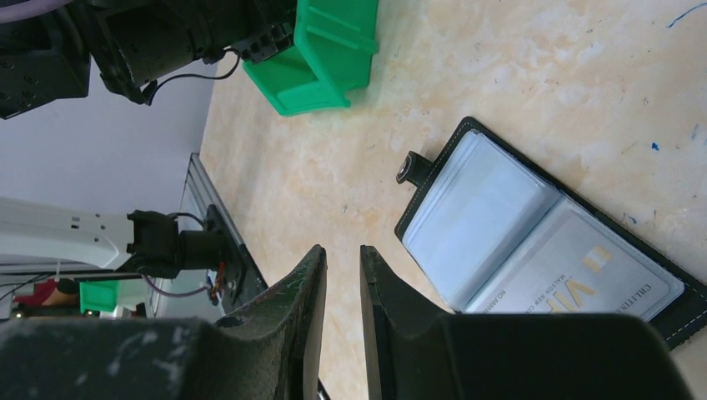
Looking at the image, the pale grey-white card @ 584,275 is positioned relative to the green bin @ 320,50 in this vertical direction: down.
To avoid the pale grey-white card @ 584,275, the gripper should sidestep left.
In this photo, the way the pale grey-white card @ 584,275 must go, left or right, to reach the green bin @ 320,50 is left.
